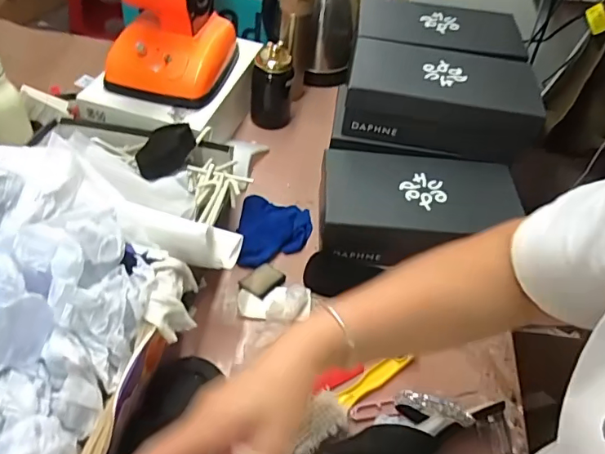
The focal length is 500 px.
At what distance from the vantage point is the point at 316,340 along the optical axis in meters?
0.36

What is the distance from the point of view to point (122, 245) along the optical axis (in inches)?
21.36

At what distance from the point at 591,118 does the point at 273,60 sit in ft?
2.18

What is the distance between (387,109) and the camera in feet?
2.56

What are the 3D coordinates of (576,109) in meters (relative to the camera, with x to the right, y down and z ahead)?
(0.549, -0.236, 1.018)

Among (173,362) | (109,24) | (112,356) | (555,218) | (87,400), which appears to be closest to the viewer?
(555,218)

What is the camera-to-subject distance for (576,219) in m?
0.34

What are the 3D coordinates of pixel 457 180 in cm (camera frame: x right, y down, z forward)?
(23.9, -7.2, 77.7)

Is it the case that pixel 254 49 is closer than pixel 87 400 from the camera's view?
No

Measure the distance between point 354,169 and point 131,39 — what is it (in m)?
0.41

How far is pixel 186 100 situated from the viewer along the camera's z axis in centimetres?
79.7

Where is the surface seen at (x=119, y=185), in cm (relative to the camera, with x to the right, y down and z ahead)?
(-24.4, -5.5, 65.5)

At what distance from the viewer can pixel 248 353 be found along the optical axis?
638 mm

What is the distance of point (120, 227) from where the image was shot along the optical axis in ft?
1.85

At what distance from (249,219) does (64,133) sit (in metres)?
0.34

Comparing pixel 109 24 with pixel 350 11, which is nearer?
pixel 350 11

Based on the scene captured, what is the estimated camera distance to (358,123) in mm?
809

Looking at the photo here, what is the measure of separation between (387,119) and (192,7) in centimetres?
35.8

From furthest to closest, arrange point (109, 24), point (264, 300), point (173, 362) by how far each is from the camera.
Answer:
point (109, 24)
point (264, 300)
point (173, 362)

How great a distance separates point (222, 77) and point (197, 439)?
0.66m

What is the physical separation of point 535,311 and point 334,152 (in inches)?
18.31

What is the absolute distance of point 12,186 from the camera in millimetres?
517

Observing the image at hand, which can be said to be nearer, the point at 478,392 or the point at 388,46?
the point at 478,392
